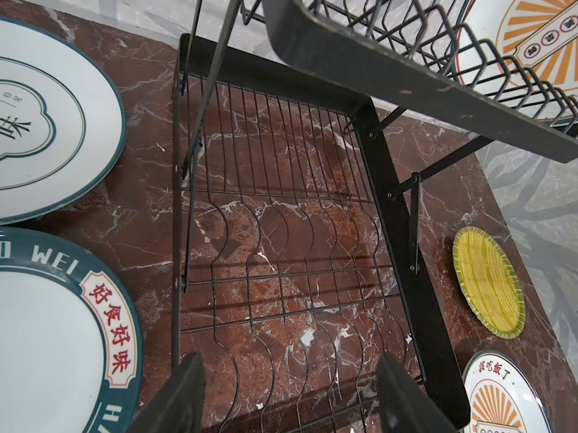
Toward which side edge of the image should the lettered-rim plate near [3, 351] be moved to line up with the gripper?
right
Does forward motion of 10 centimetres put the gripper's fingertips on the far side of the point level with the lettered-rim plate near [3, 351]? (Y/N)
Y
